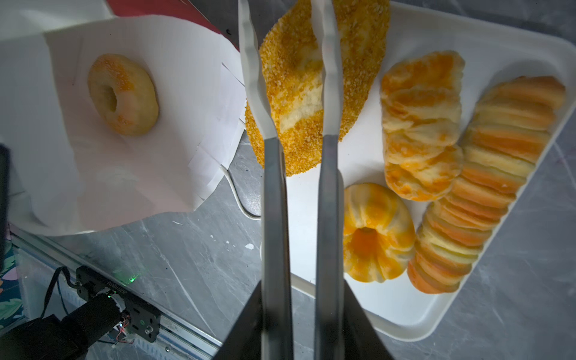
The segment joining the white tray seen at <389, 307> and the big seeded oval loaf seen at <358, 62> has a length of 26 cm.
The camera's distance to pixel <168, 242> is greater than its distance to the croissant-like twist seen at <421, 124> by 17 cm.
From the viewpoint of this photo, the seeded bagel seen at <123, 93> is 24 cm away.
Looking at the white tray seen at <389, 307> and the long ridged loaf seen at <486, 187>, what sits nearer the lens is the long ridged loaf.
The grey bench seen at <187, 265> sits 33 cm from the camera.
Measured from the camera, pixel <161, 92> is 27 cm away.
